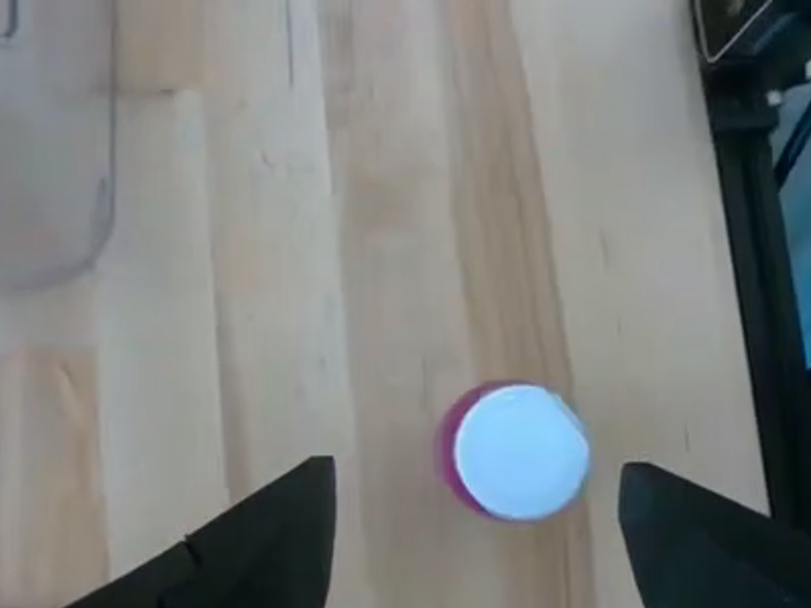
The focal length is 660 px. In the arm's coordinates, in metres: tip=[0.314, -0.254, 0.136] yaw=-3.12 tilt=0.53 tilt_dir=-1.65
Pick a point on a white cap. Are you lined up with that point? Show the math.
White cap: pixel (515, 452)
Where the gripper would land: (463, 487)
Gap right in the image ~ 0.010 m
Gap up in the image ~ 0.008 m
Image right, in the arm's axes = (cos(yaw), sin(yaw)) = (cos(-3.12), sin(-3.12)) = (-1.000, -0.022)
Image up, in the arm's axes = (-sin(yaw), cos(yaw)) = (0.022, -1.000)
Move = gap right * image right + gap up * image up = 0.010 * (-1.000, -0.022) + 0.008 * (0.022, -1.000) = (-0.010, -0.008) m
Target = tip + move = (0.314, -0.254) + (-0.010, -0.008) = (0.304, -0.262) m
Length of the move = sqrt((-0.010)**2 + (-0.008)**2) = 0.013 m
Lined up (within 0.02 m)? 0.013 < 0.02, so yes
